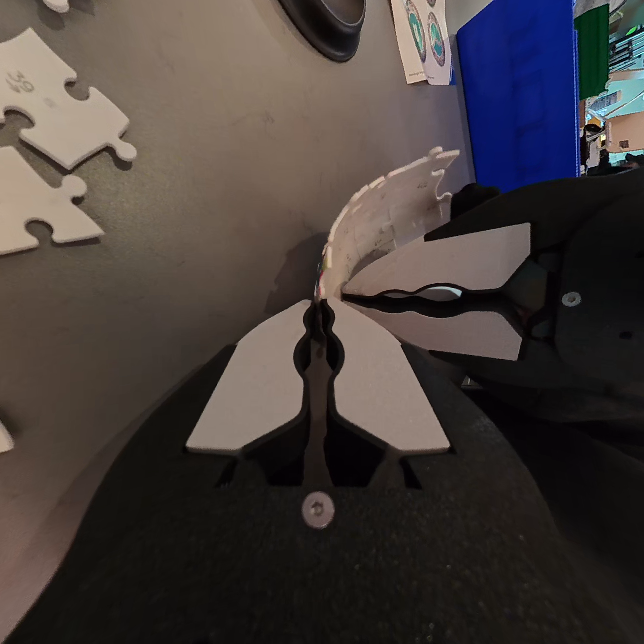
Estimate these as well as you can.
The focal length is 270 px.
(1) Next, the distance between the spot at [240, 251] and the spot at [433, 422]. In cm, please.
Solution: It's about 10.1 centimeters.
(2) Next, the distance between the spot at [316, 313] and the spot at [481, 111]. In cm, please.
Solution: It's about 39.4 centimeters.
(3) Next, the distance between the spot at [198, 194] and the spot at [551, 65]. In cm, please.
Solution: It's about 40.4 centimeters.
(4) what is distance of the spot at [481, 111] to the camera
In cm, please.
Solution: Roughly 34.3 centimeters from the viewpoint.
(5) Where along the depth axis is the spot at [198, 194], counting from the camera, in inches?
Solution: I'd say 4.3 inches.
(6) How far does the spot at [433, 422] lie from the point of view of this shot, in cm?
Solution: Estimated at 6.9 centimeters.
